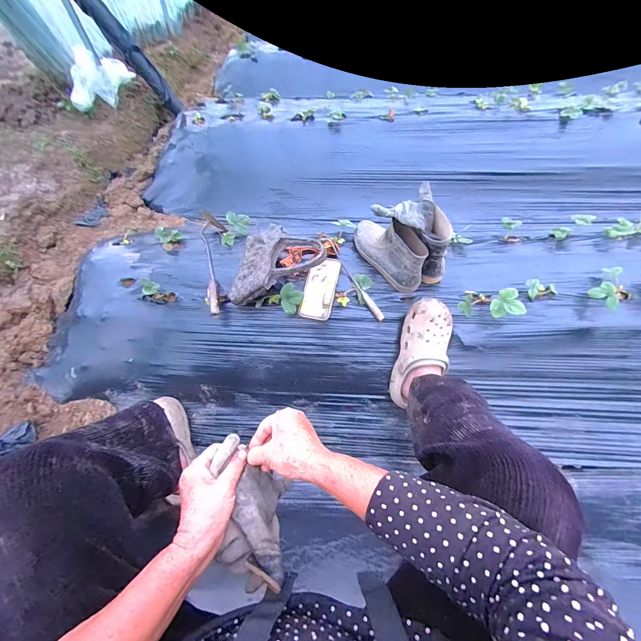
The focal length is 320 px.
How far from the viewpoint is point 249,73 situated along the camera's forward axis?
4.975ft

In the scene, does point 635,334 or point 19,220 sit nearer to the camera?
point 635,334

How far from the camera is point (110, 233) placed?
1.116 metres

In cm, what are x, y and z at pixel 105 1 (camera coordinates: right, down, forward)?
(-86.7, -128.8, 129.8)

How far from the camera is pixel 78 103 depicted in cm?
118.5

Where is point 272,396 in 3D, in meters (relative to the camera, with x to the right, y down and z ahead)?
(-0.124, 0.196, 0.828)

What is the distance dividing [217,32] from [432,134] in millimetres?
1448

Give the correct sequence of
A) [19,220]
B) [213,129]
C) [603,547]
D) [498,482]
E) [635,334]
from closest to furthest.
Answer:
1. [498,482]
2. [603,547]
3. [635,334]
4. [19,220]
5. [213,129]

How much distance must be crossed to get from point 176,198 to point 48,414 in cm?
83.1

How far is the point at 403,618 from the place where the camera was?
33.7 centimetres

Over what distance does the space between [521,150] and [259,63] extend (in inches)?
48.19

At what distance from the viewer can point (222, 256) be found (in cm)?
86.4

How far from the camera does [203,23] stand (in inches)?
72.00

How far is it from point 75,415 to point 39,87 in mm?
1257

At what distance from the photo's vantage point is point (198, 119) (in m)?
1.212

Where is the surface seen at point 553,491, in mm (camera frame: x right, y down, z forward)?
(241, 177, 333)

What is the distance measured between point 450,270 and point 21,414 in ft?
3.802

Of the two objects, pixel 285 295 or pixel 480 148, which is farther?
pixel 480 148

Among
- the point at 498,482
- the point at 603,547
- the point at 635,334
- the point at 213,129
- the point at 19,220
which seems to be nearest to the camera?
the point at 498,482

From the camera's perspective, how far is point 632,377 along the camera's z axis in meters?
0.764

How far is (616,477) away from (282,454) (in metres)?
0.818

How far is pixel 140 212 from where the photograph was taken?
1.191 meters

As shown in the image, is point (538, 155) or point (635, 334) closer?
point (635, 334)
